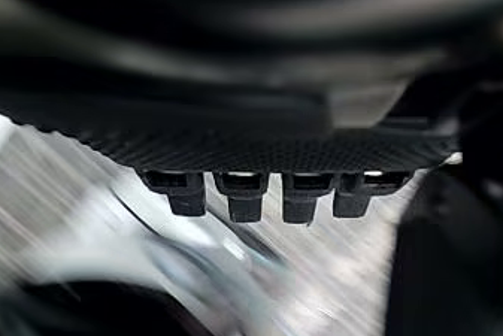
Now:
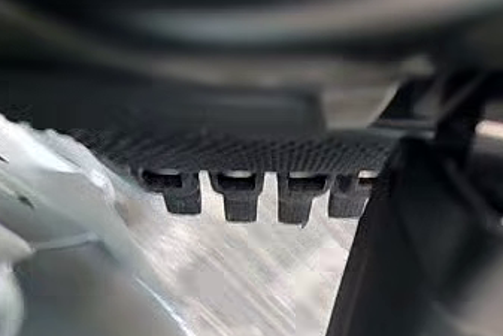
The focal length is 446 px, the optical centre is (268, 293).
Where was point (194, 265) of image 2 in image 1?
[341, 314]
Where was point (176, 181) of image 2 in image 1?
on the gripper
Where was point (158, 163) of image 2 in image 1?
on the gripper
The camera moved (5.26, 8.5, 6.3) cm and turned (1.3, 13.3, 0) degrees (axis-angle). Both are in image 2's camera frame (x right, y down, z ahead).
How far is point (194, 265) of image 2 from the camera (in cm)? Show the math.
In image 1: (341, 314)
Lens distortion: small
With the camera's turn undone = (341, 314) rotated by (-1.3, -13.3, 0) degrees = (237, 324)
Disparity in y = 324 - 265 = 59 px
Pixels from centre = 324 - 293 = 31 px
Depth = (focal length × move down - pixels from centre × move ahead) / disparity = (446 × 8.5 - 31 × 6.3) / 59 = (3791 - 195.3) / 59 = 3595.7 / 59 = 60.9 cm
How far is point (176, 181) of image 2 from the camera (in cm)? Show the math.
In image 1: it moves with the camera, so can't triangulate
Depth by eye ≈ 9.8 cm
